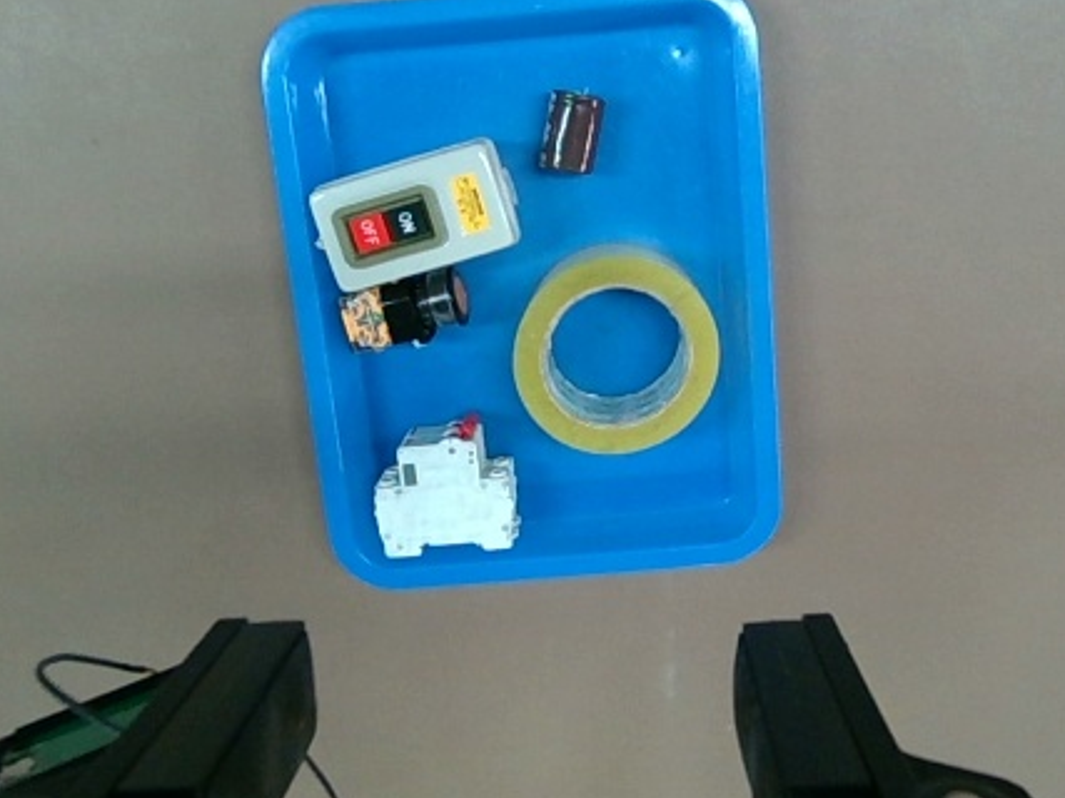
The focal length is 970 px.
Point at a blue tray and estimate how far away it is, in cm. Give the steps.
Position in the image: (370, 83)
Opposite edges: (296, 305), (770, 262)
Size in pixels = sqrt((770 - 296)**2 + (305 - 262)**2) = 476 px
Physical size ~ 26.3 cm
Depth = focal length * physical size / size in pixels = 970 * 26.3 / 476 = 53.6 cm
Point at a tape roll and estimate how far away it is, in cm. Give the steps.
Position in the image: (637, 420)
Opposite edges: (515, 350), (719, 350)
Size in pixels = 719 - 515 = 204 px
Physical size ~ 11.0 cm
Depth = focal length * physical size / size in pixels = 970 * 11.0 / 204 = 52.3 cm
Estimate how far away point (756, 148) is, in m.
0.520
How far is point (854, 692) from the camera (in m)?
0.133
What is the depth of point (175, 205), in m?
0.552
